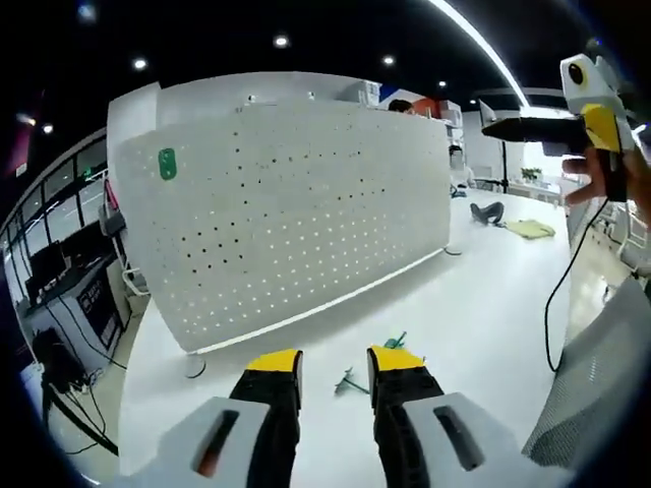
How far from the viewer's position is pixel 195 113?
183.6 cm

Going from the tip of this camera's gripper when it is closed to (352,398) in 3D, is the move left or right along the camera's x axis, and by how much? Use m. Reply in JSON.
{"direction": "right", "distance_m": 0.029}

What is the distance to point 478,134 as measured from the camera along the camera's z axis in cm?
385.0

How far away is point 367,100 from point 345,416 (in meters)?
3.09

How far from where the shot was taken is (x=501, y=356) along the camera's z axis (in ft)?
0.71

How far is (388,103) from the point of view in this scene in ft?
10.33

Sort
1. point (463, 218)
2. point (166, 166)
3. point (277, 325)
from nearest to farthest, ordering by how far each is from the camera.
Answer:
point (166, 166) < point (277, 325) < point (463, 218)

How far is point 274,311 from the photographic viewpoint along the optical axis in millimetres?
357

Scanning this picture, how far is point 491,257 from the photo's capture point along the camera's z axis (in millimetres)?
487

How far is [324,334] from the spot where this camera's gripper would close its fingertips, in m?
0.24

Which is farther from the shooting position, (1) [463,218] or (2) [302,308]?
(1) [463,218]

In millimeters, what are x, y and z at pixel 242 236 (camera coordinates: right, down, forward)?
(-131, -18, 297)

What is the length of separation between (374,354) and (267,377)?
0.05 metres

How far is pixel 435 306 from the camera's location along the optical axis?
1.194 feet

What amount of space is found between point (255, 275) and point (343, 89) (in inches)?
129.38

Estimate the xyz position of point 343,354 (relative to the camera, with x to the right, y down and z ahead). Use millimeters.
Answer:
(18, 160, 298)

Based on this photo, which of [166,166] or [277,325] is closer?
[166,166]

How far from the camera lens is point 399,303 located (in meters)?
0.39

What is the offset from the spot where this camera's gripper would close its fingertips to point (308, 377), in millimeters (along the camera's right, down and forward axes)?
(-29, 130, 138)

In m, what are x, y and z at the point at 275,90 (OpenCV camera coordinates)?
(-0.755, -2.115, 2.239)

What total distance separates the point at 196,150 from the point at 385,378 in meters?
0.32

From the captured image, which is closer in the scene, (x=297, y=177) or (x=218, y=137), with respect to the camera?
(x=218, y=137)

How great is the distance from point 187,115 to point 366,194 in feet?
9.01

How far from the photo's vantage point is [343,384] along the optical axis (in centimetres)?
24.4

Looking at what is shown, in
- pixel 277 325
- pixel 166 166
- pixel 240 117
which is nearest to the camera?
pixel 166 166

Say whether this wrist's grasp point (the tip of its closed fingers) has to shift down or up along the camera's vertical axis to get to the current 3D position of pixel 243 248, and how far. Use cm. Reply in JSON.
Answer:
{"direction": "up", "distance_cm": 5.1}

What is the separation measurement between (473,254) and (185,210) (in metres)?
0.68
